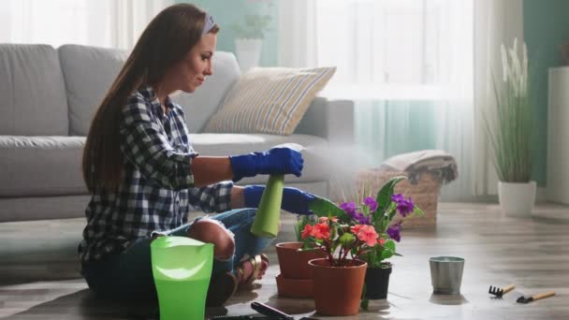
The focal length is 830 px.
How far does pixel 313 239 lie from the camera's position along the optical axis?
2082mm

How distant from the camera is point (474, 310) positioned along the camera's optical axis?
6.80ft

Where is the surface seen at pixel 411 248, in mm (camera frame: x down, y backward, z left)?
(329, -3102, -472)

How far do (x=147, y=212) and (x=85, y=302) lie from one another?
0.31m

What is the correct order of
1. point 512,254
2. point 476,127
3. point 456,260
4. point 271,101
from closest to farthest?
point 456,260 < point 512,254 < point 271,101 < point 476,127

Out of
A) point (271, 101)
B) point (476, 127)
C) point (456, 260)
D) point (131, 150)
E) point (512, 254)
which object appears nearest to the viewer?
point (131, 150)

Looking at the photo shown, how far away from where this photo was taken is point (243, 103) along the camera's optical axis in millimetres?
3689

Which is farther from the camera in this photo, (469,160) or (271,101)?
(469,160)

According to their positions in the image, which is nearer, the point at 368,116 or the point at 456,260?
the point at 456,260

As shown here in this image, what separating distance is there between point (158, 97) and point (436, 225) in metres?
2.04

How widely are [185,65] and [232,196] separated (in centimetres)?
47

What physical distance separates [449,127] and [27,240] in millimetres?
2630

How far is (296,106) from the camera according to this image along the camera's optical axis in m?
3.53

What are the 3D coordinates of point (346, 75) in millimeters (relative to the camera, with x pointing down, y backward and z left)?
(-502, -4945, -369)

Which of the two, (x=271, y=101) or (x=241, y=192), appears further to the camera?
(x=271, y=101)

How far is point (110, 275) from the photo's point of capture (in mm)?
2100

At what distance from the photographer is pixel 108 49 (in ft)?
12.5

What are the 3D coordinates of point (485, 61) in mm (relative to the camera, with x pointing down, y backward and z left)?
(-582, -4918, -1184)

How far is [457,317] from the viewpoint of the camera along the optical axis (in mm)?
1999

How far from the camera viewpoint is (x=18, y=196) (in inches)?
112

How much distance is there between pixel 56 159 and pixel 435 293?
4.63ft

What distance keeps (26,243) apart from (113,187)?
142 centimetres

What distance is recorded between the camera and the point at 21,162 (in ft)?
9.39
